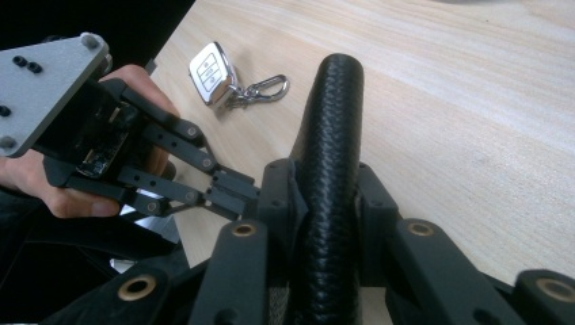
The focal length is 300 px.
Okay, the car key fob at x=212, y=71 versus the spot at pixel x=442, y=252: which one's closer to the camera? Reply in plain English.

I'd say the spot at pixel x=442, y=252.

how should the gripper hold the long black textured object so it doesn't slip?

close the jaws evenly on both sides of it and grip firmly without crushing it.

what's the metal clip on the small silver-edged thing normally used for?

it's for hooking the thing onto something like a belt loop, bag or key ring.

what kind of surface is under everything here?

it's a light, wood-grain tabletop.

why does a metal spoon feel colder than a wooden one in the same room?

metal conducts heat away from your hand faster than wood does, so it feels colder even at the same temperature.

